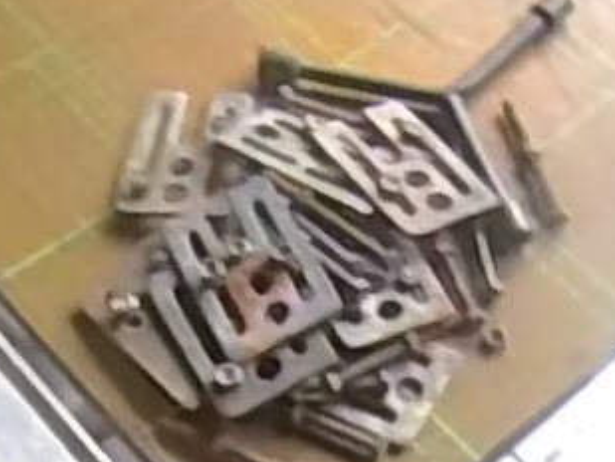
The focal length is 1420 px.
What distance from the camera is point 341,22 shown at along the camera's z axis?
2.330 feet

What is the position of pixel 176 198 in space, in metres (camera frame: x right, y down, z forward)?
(-0.057, -0.014, 0.628)

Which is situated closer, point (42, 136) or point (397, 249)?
point (397, 249)

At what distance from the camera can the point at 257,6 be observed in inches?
28.12

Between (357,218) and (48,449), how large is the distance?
0.530ft

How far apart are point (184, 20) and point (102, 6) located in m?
0.04

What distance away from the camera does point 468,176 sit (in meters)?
0.63

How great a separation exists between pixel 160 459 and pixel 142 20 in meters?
0.24

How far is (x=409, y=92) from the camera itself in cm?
66.8

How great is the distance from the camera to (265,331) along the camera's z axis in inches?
22.59

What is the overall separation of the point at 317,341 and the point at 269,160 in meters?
0.10

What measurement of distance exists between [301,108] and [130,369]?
0.15 meters

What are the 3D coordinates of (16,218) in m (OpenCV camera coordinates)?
(-0.128, -0.006, 0.635)

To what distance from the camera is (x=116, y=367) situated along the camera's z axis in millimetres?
588

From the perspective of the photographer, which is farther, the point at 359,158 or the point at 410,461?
the point at 359,158

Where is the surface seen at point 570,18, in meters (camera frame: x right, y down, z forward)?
(0.131, -0.106, 0.704)

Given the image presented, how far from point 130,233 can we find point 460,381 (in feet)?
0.52

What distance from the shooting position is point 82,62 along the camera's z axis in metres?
0.69

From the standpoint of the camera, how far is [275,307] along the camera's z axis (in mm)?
577

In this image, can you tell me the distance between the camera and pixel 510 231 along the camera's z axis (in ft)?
2.02

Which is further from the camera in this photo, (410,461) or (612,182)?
(612,182)
